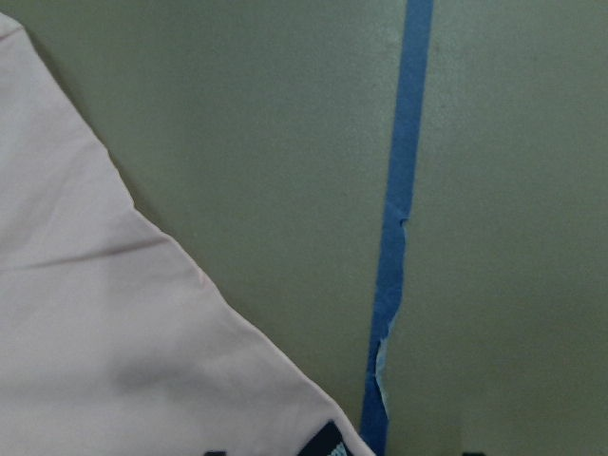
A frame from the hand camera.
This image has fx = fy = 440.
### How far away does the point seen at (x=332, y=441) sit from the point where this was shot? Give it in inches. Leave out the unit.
6.0

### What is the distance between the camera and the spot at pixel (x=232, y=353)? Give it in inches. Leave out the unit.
6.4

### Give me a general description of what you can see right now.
I see a pale, pinkish-grey cloth with soft creases covering the lower left of a dull green surface. A narrow blue strip that looks like tape, with ragged edges in places, runs from the top to the bottom on the right. Small dark shapes show along the bottom edge, including one near the cloth's corner.

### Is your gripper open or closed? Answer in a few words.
Can't tell from this view

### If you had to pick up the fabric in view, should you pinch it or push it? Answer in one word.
Pinch

